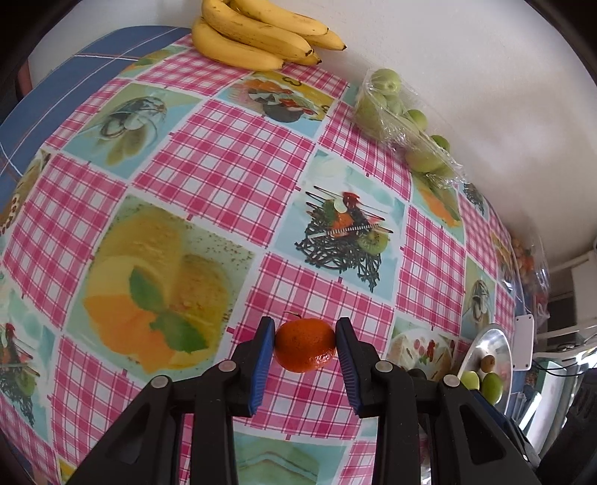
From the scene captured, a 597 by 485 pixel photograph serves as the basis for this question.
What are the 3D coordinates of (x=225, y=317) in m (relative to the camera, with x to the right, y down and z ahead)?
(-0.051, 0.036, 0.143)

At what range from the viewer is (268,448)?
12.5cm

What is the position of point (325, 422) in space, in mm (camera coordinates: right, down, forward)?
(18, 124, 146)

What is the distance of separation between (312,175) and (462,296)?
0.783ft

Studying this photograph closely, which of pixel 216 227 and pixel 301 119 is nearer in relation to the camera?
pixel 216 227

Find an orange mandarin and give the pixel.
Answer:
(305, 350)

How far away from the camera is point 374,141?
258 mm

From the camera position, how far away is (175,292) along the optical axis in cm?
13.4

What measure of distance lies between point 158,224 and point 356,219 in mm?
167

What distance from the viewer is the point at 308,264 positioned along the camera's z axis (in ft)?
0.57

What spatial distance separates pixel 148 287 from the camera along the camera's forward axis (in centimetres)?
12.7

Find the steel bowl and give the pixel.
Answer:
(485, 344)

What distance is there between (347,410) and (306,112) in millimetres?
299

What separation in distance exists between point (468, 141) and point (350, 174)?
0.30 meters

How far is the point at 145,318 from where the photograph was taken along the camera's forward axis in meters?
0.12

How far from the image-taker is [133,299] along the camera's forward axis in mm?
121

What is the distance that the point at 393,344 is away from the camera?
7.30 inches

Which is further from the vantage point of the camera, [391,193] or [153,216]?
[391,193]

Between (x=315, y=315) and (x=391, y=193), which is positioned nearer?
(x=315, y=315)
